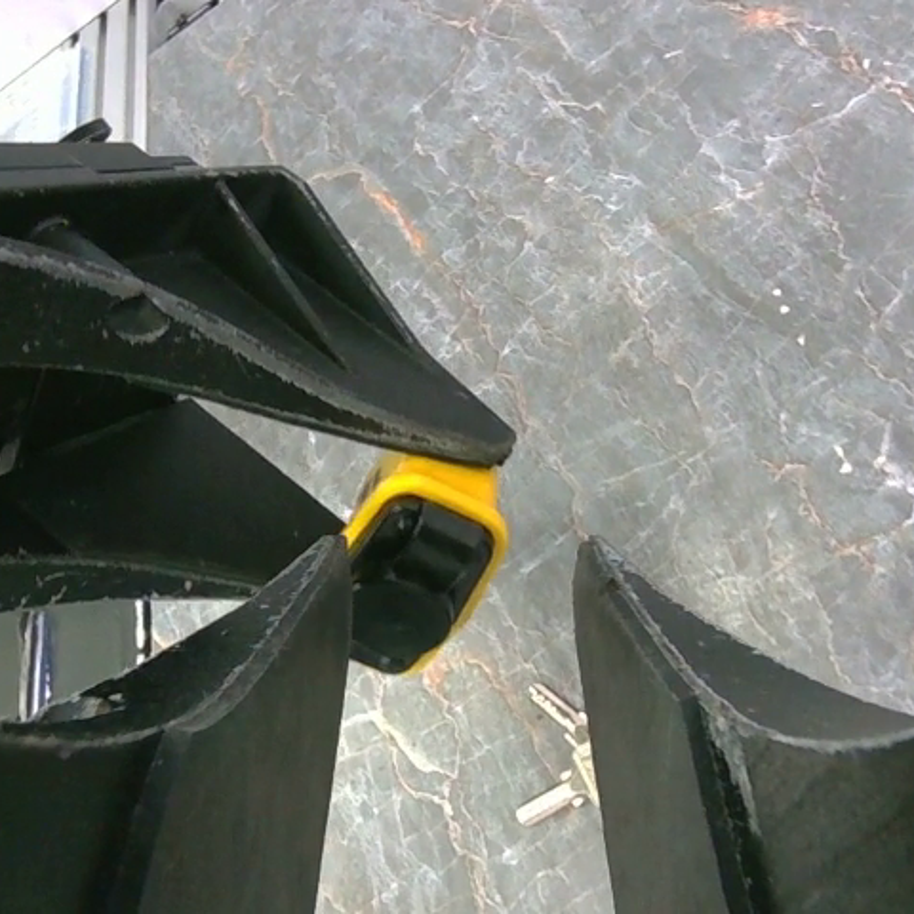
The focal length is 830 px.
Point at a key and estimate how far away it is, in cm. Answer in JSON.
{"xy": [560, 798], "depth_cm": 25.4}
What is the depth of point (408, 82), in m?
0.416
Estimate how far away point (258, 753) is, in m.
0.079
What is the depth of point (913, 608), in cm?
22.9
